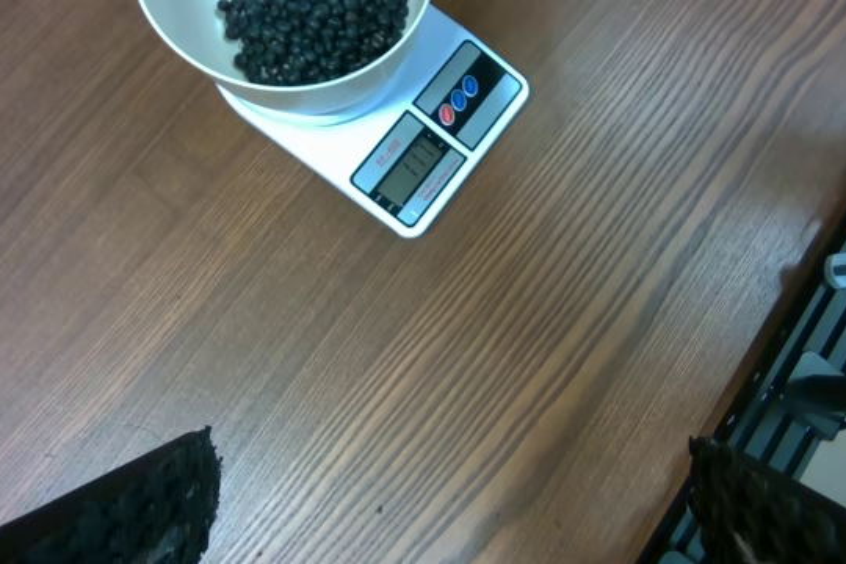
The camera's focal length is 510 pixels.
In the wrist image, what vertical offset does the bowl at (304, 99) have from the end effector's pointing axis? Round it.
Aligning the fingers with the bowl, as seen in the wrist camera, takes a vertical move of 4 centimetres up.
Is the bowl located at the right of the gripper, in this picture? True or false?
False
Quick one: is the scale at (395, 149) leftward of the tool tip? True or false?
True
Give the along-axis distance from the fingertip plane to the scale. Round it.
Only counting the approach direction, the scale is forward of the fingertip plane by 29 centimetres.
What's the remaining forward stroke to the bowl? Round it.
In the gripper's forward direction, the gap from the tips to the bowl measures 23 centimetres.
